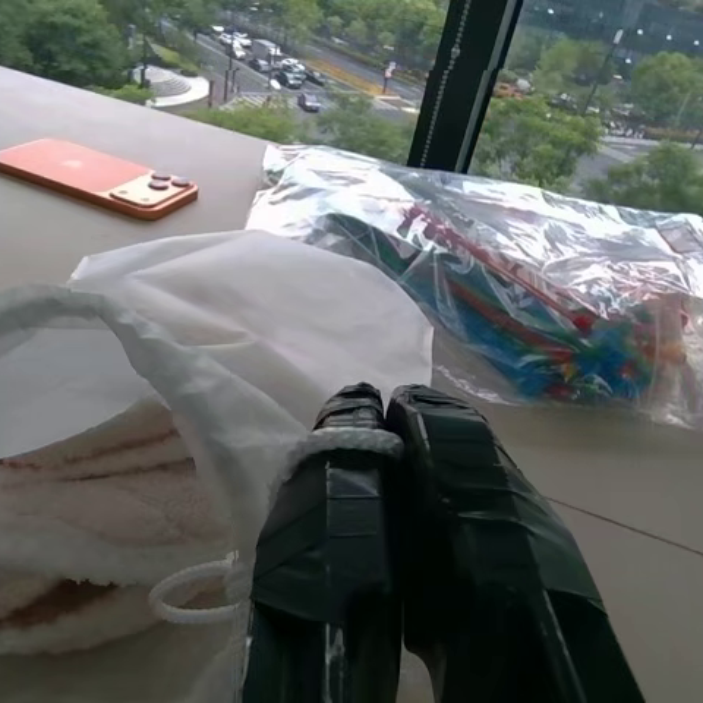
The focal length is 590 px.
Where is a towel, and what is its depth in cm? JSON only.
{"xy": [44, 564], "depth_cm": 13.4}
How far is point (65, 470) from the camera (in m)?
0.141
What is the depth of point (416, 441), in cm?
7.2
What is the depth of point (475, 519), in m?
0.061
